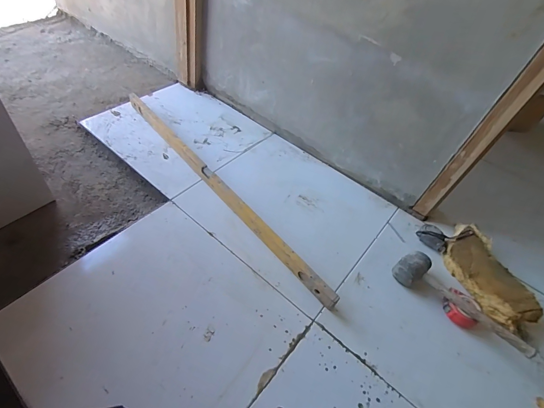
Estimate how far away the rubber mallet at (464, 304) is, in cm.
71.7
